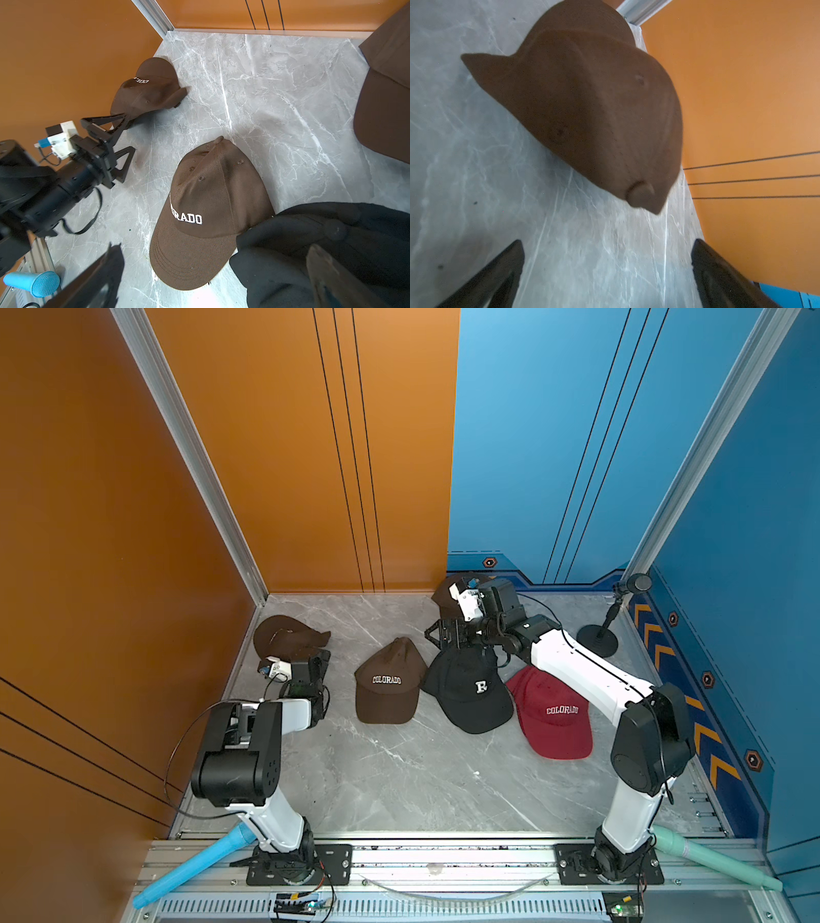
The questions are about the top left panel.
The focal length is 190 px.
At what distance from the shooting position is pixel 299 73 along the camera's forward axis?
327 millimetres

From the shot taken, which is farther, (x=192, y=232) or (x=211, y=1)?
(x=211, y=1)

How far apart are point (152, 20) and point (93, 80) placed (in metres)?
0.258

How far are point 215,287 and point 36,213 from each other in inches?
10.81

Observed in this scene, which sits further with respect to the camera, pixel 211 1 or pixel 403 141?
pixel 211 1

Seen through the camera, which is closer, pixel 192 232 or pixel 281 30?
pixel 192 232

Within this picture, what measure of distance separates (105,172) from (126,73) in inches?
15.40

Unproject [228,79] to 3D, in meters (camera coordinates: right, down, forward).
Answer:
(0.054, -0.154, 0.407)

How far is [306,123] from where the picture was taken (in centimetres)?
29.2

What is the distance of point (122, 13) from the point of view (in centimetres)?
54.7

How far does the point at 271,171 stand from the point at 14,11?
1.997 feet

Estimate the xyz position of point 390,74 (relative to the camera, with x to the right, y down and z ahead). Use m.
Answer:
(0.248, -0.099, 0.234)

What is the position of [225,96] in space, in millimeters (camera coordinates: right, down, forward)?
(45, -115, 396)

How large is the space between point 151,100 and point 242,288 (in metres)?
0.355

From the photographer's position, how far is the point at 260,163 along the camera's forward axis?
1.025 ft

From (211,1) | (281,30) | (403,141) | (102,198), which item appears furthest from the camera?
(102,198)

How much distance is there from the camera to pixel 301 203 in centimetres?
26.4

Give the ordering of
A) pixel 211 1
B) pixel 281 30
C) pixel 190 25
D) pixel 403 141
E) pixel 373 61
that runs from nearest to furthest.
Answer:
pixel 403 141 → pixel 373 61 → pixel 281 30 → pixel 211 1 → pixel 190 25

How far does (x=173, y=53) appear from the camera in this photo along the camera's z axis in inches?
21.61

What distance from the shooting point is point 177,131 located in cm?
43.8

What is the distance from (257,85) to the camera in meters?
0.363

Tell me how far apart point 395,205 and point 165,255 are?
32.0cm

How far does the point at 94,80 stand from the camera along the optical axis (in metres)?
0.557
